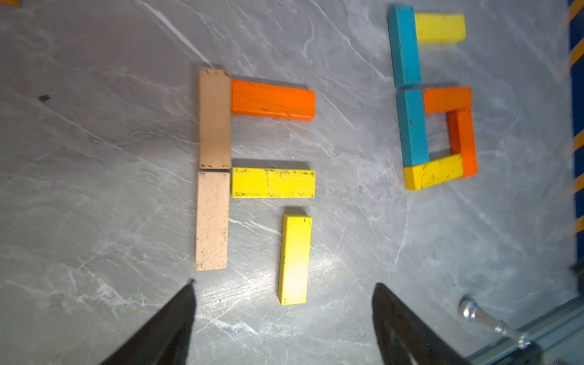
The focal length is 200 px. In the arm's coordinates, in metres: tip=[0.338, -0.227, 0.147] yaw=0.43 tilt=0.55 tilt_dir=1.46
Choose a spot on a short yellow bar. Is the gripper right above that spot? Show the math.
Short yellow bar: at (273, 182)
Where the gripper would land: (249, 229)
Offset right in the picture ≈ 0.023 m
Offset up in the picture ≈ 0.047 m
Picture right, in the arm's axes = (cos(yaw), sin(yaw)) = (cos(0.43), sin(0.43)) = (0.909, 0.417)
Picture up, in the arm's axes = (-sin(yaw), cos(yaw)) = (-0.417, 0.909)
Move = offset right × picture right + offset up × picture up = 0.023 × (0.909, 0.417) + 0.047 × (-0.417, 0.909) = (0.001, 0.052) m
New position = tip + move = (0.338, -0.227) + (0.001, 0.052) = (0.339, -0.175) m
Distance to move = √(0.001² + 0.052²) = 0.052 m
Lined up (within 0.02 m)? 0.052 ≥ 0.02, so no
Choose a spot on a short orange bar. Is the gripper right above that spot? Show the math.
Short orange bar: at (273, 100)
Where the gripper would land: (249, 229)
Offset right in the picture ≈ 0.023 m
Offset up in the picture ≈ 0.126 m
Picture right, in the arm's axes = (cos(yaw), sin(yaw)) = (cos(0.43), sin(0.43)) = (0.909, 0.417)
Picture up, in the arm's axes = (-sin(yaw), cos(yaw)) = (-0.417, 0.909)
Move = offset right × picture right + offset up × picture up = 0.023 × (0.909, 0.417) + 0.126 × (-0.417, 0.909) = (-0.032, 0.124) m
New position = tip + move = (0.338, -0.227) + (-0.032, 0.124) = (0.306, -0.103) m
Distance to move = √((-0.032)² + 0.124²) = 0.128 m
Lined up (within 0.02 m)? 0.128 ≥ 0.02, so no
